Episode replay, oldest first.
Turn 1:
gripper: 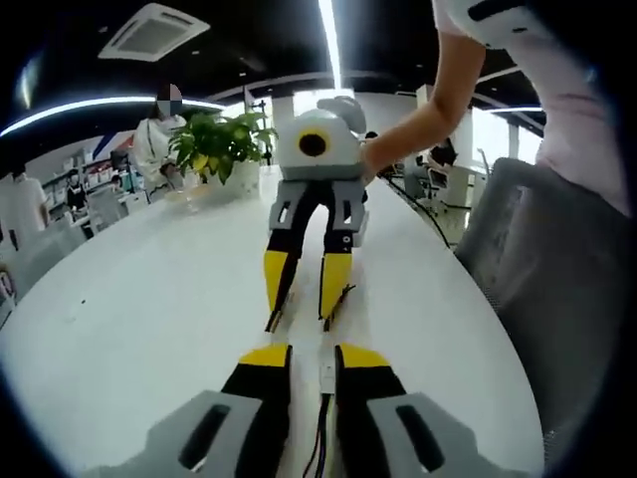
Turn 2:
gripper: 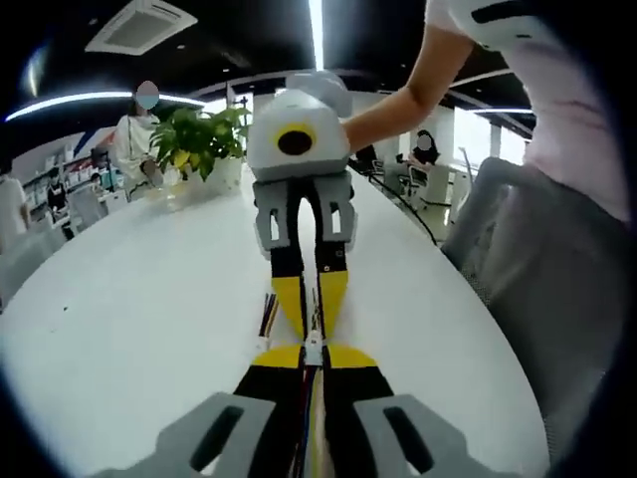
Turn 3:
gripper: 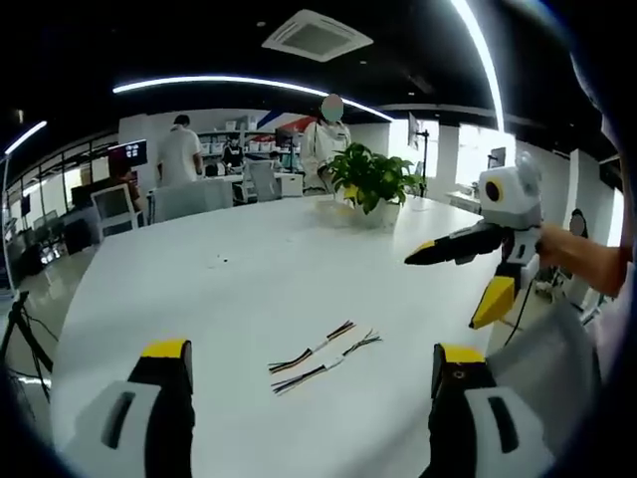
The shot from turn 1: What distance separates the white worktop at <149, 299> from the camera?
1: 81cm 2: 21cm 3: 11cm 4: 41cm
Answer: 2
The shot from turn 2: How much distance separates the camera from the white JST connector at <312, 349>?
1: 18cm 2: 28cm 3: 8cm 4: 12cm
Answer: 4
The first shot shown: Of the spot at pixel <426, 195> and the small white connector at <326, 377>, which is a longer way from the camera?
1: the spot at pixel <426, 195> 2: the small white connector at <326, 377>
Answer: 1
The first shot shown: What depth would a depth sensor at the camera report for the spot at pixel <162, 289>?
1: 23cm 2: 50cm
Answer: 1
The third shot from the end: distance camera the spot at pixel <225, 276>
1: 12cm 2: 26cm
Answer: 2
